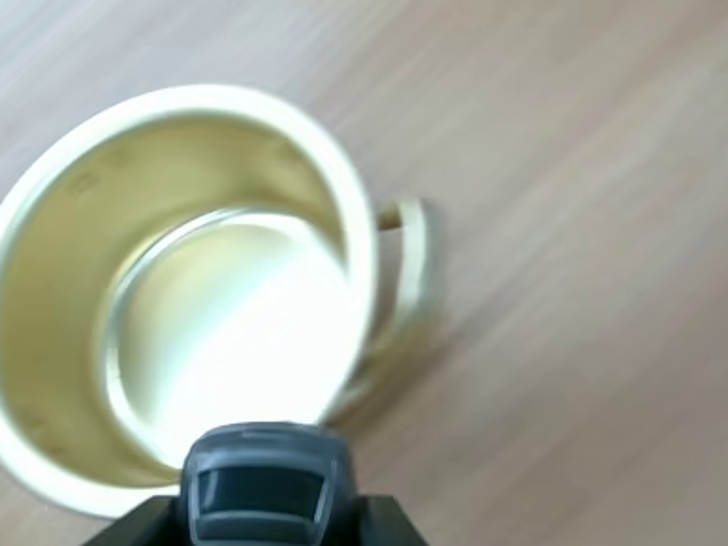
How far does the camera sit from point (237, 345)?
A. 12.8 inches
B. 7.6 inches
A

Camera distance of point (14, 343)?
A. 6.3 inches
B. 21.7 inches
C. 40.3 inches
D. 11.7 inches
D

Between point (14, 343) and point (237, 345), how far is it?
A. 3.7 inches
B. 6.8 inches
A

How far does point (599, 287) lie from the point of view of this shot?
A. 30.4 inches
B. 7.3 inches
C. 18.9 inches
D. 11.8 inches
D

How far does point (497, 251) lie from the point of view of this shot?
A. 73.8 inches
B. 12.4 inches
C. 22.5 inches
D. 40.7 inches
B

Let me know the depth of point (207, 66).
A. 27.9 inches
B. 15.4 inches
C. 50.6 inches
B

